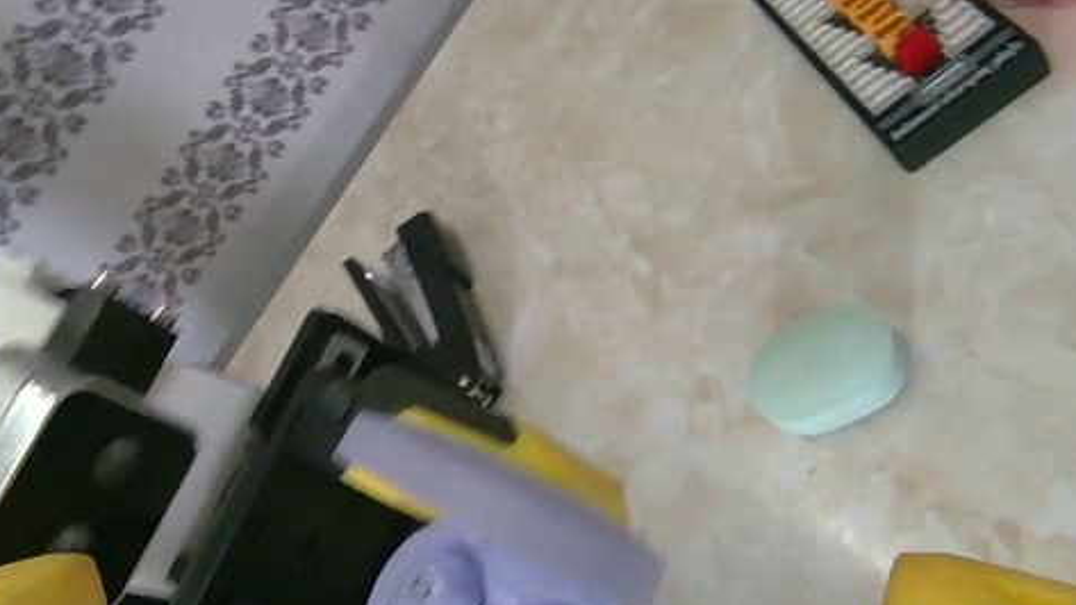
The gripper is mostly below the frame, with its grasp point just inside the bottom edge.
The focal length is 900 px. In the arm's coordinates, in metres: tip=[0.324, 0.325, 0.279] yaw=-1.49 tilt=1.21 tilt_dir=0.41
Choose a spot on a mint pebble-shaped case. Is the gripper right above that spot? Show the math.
Mint pebble-shaped case: pixel (826, 371)
Going straight down, the gripper lands: below the image
Offset right in the image ≈ -0.033 m
Offset up in the image ≈ 0.141 m
Image right, in the arm's axes = (cos(yaw), sin(yaw)) = (cos(-1.49), sin(-1.49)) = (0.081, -0.997)
Image up, in the arm's axes = (-sin(yaw), cos(yaw)) = (0.997, 0.081)
Move = offset right × image right + offset up × image up = -0.033 × (0.081, -0.997) + 0.141 × (0.997, 0.081) = (0.138, 0.044) m
New position = tip + move = (0.324, 0.325) + (0.138, 0.044) = (0.462, 0.369) m
Length of the move = √(0.138² + 0.044²) = 0.145 m
Lined up (within 0.02 m)? 0.145 ≥ 0.02, so no
